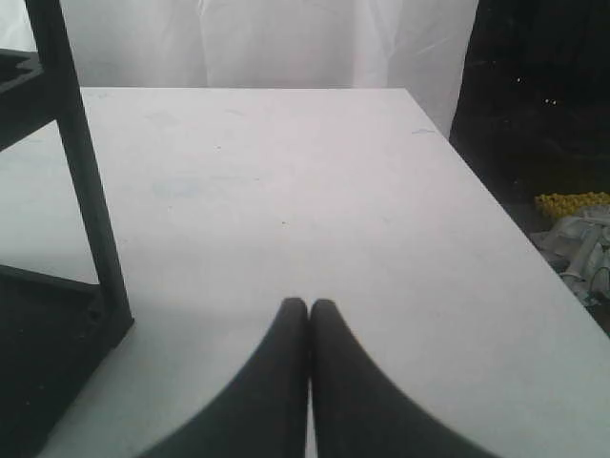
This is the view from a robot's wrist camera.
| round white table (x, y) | Not in frame. |
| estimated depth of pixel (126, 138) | 0.567 metres. |
